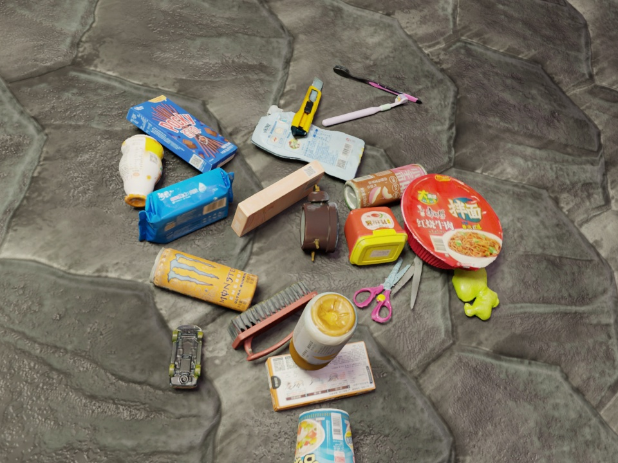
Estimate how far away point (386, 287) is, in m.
0.97
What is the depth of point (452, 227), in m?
0.98
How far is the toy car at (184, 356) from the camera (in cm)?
82.2
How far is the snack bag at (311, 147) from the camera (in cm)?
104.3
